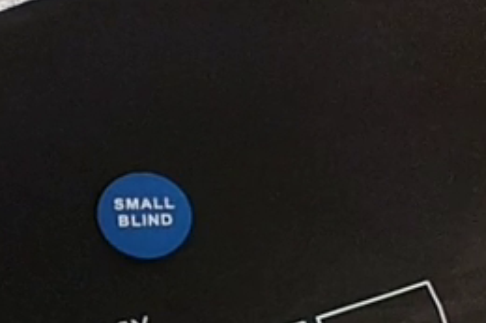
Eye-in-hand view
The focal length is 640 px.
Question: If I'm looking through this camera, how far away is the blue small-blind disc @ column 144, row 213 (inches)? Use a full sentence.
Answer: The camera is separated from the blue small-blind disc @ column 144, row 213 by 13.0 in.

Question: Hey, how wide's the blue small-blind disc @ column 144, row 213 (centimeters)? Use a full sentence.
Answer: To grasp the blue small-blind disc @ column 144, row 213, the gripper must open about 4.9 cm.

